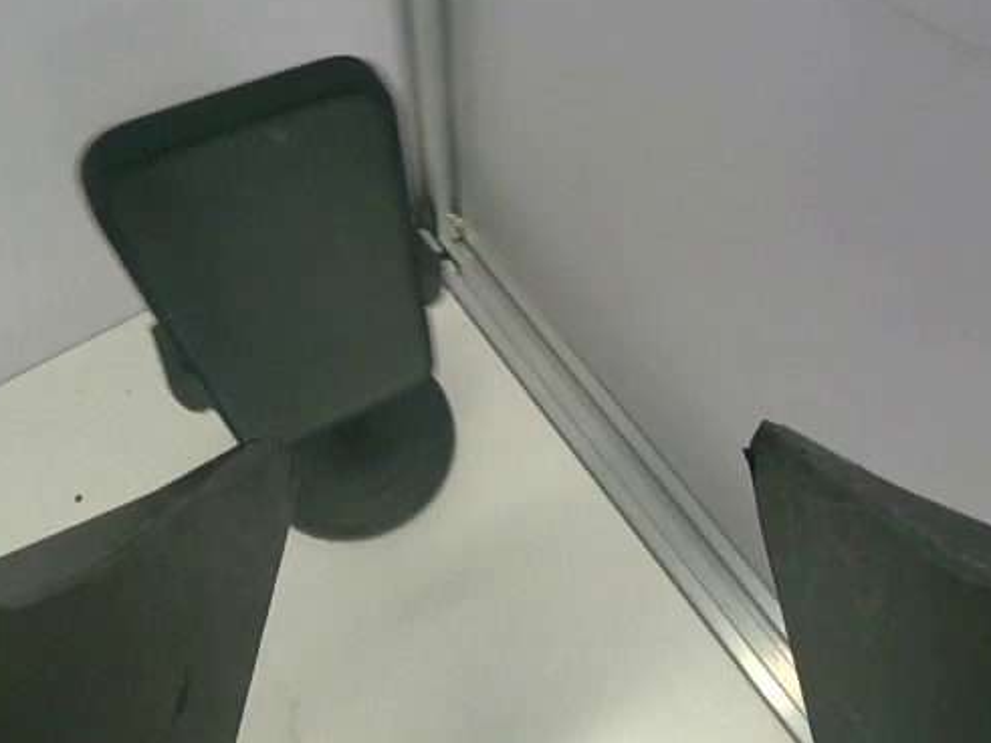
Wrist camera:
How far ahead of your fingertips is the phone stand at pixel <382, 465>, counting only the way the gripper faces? 0.142 m.
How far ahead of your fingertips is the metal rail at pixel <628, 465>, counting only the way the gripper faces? 0.149 m.
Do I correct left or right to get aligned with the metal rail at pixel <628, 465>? Right.
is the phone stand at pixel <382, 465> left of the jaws Yes.
